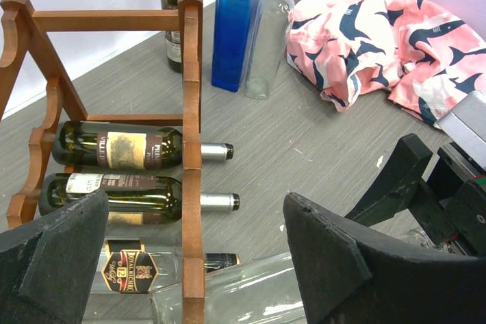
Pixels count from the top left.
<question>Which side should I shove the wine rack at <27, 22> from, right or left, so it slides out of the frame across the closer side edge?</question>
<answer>Right.</answer>
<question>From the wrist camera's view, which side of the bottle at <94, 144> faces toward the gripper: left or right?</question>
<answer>Right.</answer>
